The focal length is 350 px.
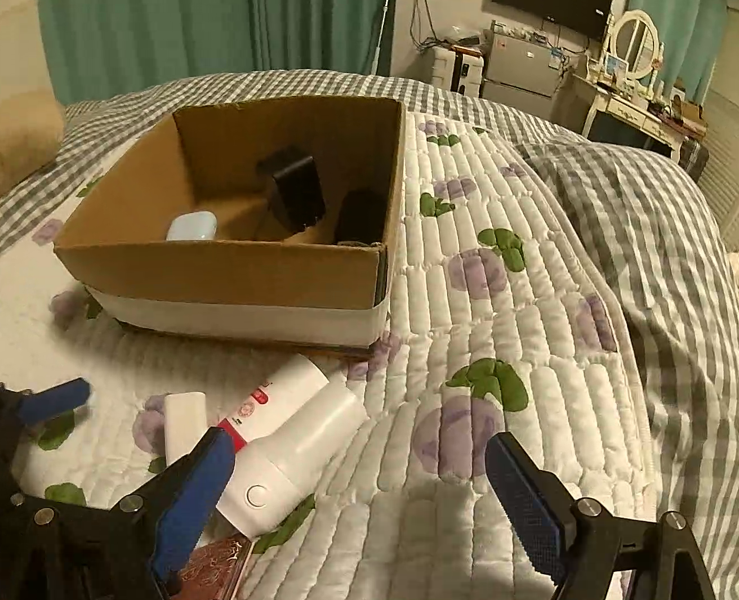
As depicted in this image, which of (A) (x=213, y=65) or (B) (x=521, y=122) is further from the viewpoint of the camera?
(A) (x=213, y=65)

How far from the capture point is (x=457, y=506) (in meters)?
0.11

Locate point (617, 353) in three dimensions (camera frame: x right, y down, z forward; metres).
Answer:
(0.131, 0.025, 0.147)

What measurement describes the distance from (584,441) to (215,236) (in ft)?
1.04

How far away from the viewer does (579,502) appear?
0.209 ft

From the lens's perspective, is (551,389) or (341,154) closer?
(551,389)

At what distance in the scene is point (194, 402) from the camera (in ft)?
0.57

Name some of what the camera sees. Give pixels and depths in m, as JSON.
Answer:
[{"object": "flat pink patterned case", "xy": [213, 584], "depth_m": 0.102}, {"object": "quilted floral bed cover", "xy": [475, 353], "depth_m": 0.180}, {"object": "white bottle", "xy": [294, 455], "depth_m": 0.162}, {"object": "pale blue rounded case", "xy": [191, 227], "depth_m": 0.282}, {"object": "black adapter", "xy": [294, 190], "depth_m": 0.271}, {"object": "red-capped tube", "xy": [277, 395], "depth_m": 0.192}]

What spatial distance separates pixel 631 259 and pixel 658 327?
57 mm

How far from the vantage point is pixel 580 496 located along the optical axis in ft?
0.34

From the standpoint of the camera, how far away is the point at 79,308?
23.1cm

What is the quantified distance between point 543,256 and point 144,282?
0.26 metres

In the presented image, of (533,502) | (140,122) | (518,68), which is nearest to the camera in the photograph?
(533,502)

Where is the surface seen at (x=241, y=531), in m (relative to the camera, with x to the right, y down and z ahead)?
(-0.062, 0.110, 0.132)

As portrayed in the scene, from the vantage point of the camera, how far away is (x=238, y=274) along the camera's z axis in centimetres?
16.5

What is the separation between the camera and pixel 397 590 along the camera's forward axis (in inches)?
3.55

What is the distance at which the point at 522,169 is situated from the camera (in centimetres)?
31.8

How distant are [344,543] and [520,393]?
10.2cm
